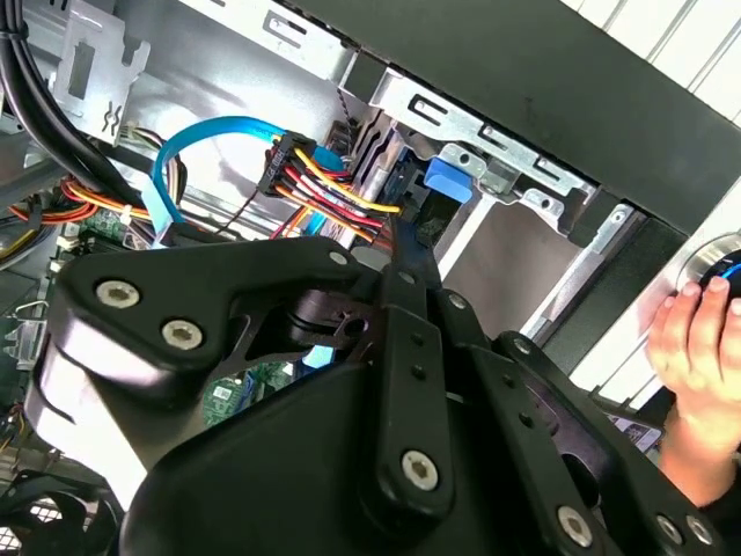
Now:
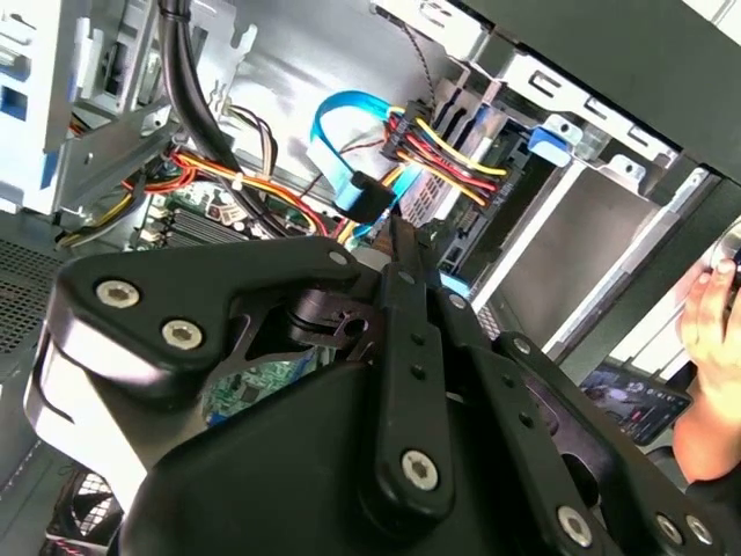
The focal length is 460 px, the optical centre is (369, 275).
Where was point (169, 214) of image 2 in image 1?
[81, 245]
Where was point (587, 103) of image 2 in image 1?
[482, 132]
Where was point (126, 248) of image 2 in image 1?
[44, 278]
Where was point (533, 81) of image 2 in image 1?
[413, 107]
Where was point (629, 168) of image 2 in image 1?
[545, 203]
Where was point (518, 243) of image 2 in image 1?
hidden
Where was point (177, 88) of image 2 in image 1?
[29, 114]
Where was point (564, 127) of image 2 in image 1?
[464, 158]
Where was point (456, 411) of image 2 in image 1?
on the gripper
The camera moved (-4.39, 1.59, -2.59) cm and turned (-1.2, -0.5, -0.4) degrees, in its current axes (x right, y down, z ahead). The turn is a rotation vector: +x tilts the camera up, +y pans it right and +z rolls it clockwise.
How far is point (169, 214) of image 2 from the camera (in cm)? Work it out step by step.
In image 1: (81, 245)
Lens distortion: small
Without the rotation = (81, 245) rotated by (1.2, 0.5, 0.4) degrees = (86, 234)
Disparity in x = 86 - 169 = -83 px
Pixels from centre = 86 - 369 = -283 px
Depth = (focal length * move right - pixels from centre * move ahead) / disparity = (460 * (-4.39) - (-283) * (-2.59)) / (-83) = (-2019.4 - 732.97) / (-83) = -2752.37 / (-83) = 33.2 cm
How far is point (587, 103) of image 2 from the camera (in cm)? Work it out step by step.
In image 1: (482, 132)
Lens distortion: small
Without the rotation = (482, 132) rotated by (1.2, 0.5, 0.4) degrees = (488, 122)
Disparity in x = 488 - 587 = -99 px
Pixels from centre = 488 - 369 = 119 px
Depth = (focal length * move right - pixels from centre * move ahead) / disparity = (460 * (-4.39) - 119 * (-2.59)) / (-99) = (-2019.4 - (-308.21)) / (-99) = -1711.19 / (-99) = 17.3 cm
